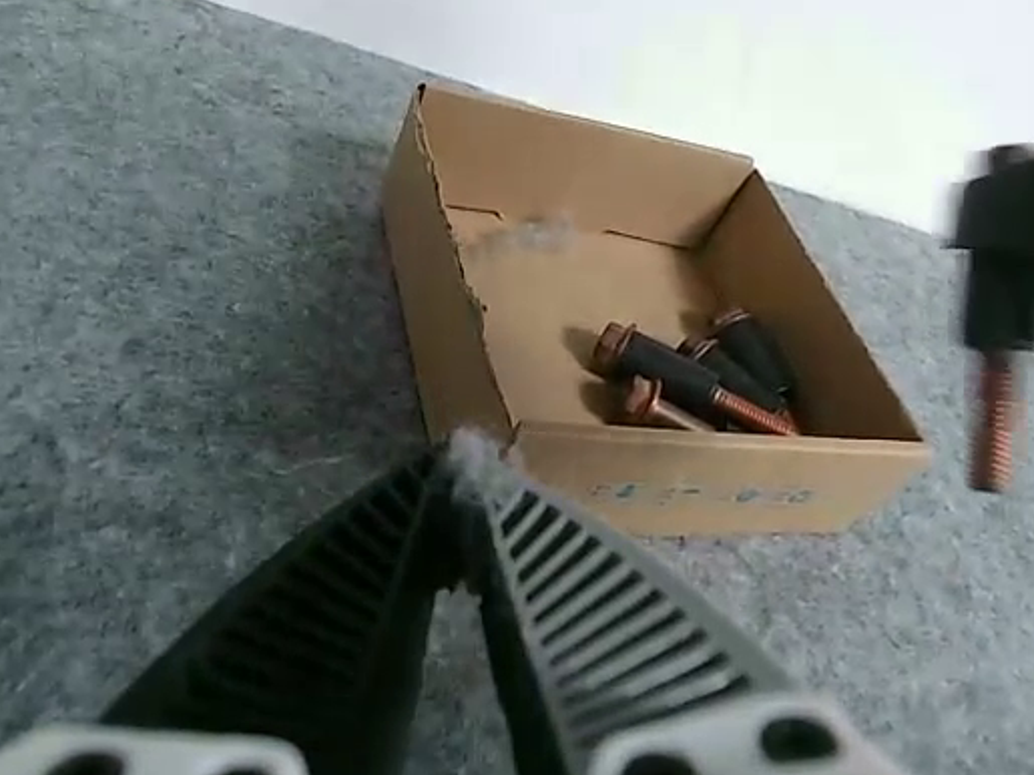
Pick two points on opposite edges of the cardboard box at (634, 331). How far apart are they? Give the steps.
Actual size ≈ 17.0 cm
Edge pixels: (395, 275), (894, 392)
Size in the image = sqrt((894 - 395)^2 + (392 - 275)^2) = 513 px
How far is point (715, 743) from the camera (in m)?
0.075
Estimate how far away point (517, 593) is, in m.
0.097
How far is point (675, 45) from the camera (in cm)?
44.2
